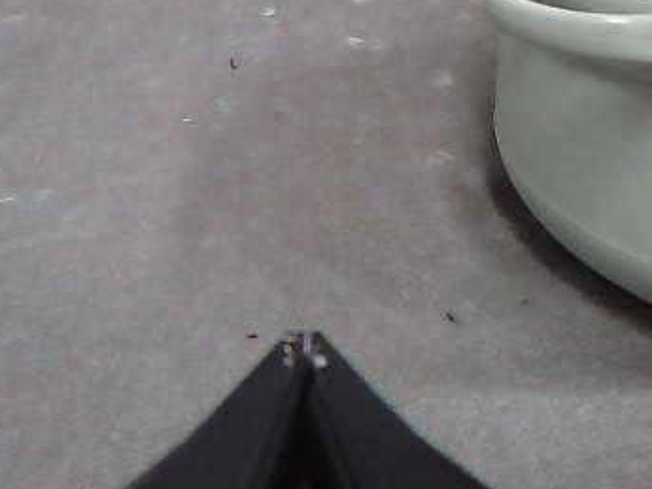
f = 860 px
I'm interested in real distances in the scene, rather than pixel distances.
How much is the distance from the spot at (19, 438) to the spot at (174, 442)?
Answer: 53 mm
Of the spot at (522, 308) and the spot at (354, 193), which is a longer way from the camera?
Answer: the spot at (354, 193)
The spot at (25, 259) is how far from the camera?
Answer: 369 mm
